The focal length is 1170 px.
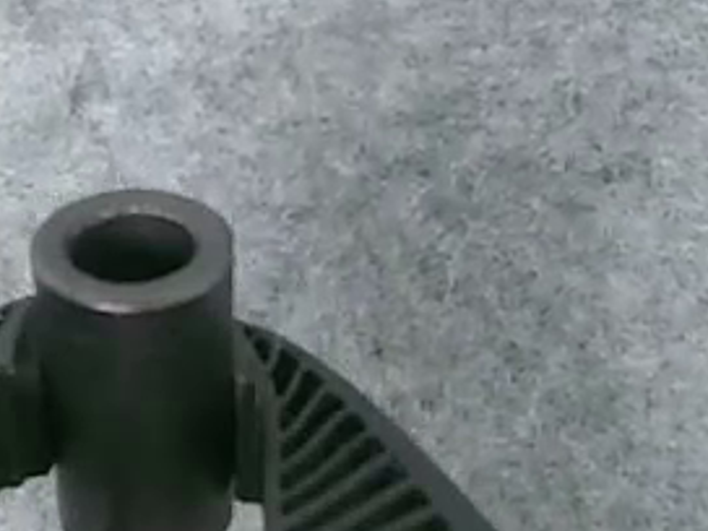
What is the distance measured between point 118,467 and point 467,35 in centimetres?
15.2

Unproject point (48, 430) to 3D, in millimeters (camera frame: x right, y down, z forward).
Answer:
(-32, 18, 124)

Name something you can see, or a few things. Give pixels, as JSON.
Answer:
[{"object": "sleeve", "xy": [134, 269]}]

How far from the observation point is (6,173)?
0.240m

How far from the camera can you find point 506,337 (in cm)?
23.1

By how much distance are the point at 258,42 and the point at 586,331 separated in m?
0.089

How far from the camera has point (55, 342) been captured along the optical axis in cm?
11.7

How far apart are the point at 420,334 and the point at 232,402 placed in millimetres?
107

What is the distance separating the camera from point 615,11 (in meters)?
0.251

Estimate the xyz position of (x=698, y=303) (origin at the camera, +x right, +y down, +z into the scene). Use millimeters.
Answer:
(64, 7, 233)

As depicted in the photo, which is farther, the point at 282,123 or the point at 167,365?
the point at 282,123

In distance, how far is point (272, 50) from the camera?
248 mm

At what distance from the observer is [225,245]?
12.3 centimetres

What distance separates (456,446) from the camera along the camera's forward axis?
225mm

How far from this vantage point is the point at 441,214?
0.238m

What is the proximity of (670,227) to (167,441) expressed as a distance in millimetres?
143

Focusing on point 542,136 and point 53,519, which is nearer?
point 53,519

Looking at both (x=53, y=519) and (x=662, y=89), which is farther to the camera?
(x=662, y=89)
